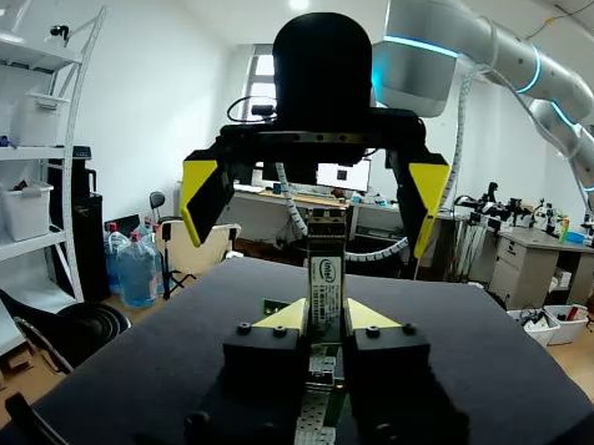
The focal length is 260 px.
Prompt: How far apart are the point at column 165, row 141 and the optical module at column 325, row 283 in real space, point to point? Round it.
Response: 276 cm

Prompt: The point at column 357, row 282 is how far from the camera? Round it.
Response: 61 cm

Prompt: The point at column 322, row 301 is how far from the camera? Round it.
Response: 10 cm

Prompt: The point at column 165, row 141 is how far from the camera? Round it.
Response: 235 cm

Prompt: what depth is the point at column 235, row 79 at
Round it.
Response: 309 cm

